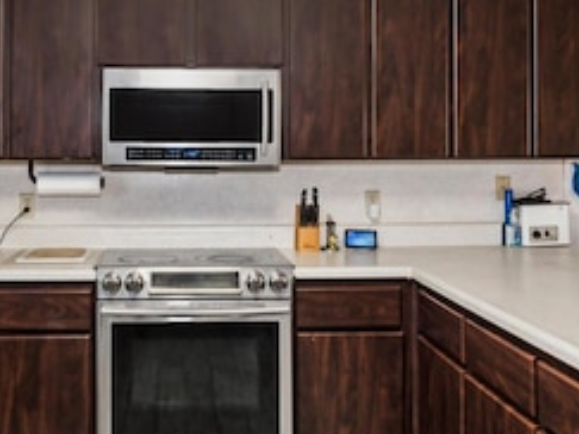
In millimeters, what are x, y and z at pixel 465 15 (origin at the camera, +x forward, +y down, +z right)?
(3394, -841, 722)

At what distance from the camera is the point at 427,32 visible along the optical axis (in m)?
3.39

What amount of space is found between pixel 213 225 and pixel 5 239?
0.92 metres

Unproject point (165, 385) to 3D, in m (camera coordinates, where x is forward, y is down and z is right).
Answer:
(3.04, 0.62, -0.47)

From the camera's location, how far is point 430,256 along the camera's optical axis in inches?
135

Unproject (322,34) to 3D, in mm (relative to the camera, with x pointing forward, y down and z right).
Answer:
(3330, -758, 132)

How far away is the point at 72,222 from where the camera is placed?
3536 mm

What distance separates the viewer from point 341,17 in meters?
3.33

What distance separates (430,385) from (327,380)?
38cm

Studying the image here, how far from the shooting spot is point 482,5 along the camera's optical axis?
3.40m

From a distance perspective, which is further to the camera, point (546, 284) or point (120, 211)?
point (120, 211)

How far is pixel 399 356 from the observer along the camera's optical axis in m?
3.18

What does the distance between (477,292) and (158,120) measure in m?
1.38

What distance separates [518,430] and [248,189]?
1.71m

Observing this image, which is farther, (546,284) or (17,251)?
(17,251)

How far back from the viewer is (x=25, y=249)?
349 centimetres

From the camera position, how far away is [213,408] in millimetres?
3065

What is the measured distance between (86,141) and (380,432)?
5.28 ft

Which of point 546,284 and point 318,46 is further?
point 318,46

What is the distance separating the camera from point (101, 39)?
3.21 m

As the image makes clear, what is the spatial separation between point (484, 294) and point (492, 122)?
3.59 feet
